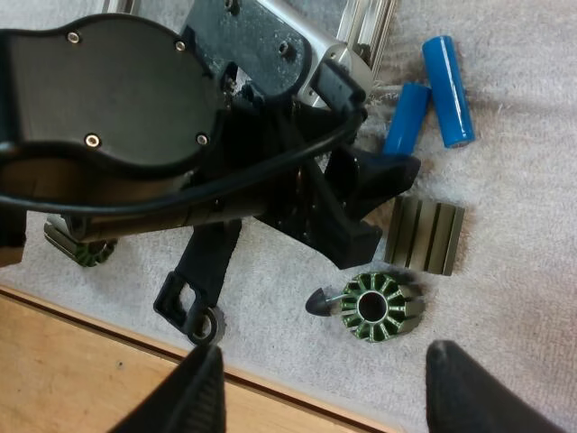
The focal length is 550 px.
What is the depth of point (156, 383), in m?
0.425
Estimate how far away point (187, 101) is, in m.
0.193
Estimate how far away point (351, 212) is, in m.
0.281
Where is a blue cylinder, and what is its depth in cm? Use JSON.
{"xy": [442, 65], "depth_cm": 32.7}
